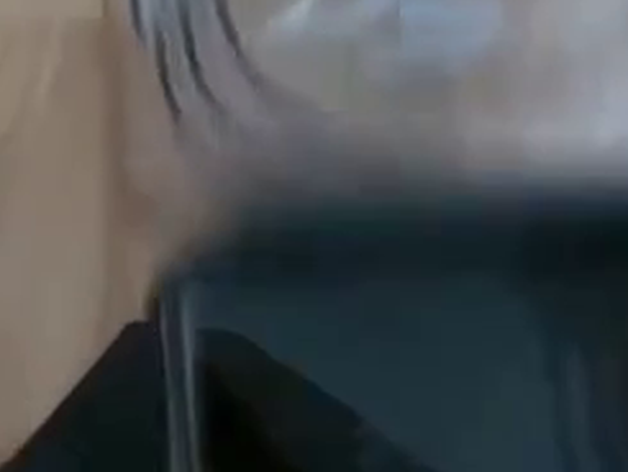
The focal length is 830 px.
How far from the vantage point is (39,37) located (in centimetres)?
29.2

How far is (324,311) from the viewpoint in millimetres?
317

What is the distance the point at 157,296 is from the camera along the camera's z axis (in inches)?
11.52

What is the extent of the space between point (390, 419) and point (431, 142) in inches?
4.28

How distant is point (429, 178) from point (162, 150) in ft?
0.350

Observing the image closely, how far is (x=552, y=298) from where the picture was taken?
0.356m

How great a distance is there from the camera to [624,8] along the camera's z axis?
0.397 meters

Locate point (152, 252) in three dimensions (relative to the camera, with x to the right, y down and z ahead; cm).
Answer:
(-5.8, 0.6, 29.5)

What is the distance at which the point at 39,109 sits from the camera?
287 mm

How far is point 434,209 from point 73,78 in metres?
0.148

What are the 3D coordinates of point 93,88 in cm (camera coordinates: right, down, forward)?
(-8.0, -5.4, 29.7)

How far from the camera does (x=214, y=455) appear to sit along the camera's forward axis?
3.72 inches

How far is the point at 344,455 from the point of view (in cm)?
7.3

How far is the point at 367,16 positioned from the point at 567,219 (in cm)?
11.4

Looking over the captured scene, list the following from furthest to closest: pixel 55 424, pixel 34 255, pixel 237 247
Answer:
pixel 237 247 > pixel 34 255 > pixel 55 424

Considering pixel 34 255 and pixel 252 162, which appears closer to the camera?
pixel 34 255

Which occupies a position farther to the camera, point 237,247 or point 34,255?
point 237,247

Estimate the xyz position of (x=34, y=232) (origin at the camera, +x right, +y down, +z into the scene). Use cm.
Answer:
(-9.7, -0.1, 27.9)

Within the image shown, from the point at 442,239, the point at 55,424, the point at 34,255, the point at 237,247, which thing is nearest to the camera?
the point at 55,424

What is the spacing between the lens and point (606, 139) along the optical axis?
380 millimetres

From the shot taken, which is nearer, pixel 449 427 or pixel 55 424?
pixel 55 424

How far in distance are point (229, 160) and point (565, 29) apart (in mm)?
163

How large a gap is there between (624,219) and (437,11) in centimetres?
11.3
